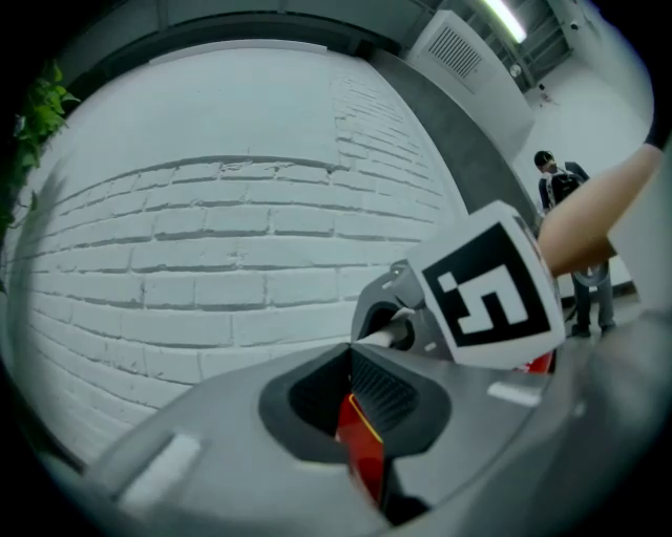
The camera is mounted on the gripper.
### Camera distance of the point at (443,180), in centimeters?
Roughly 49.1 cm.

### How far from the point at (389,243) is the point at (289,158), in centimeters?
Roughly 30.2 cm.

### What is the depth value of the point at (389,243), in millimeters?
Roughly 343 mm.

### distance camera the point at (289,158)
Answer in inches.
Roughly 12.3 in.

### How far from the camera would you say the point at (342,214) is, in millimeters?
Roughly 324 mm.

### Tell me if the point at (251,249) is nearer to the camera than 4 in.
No.

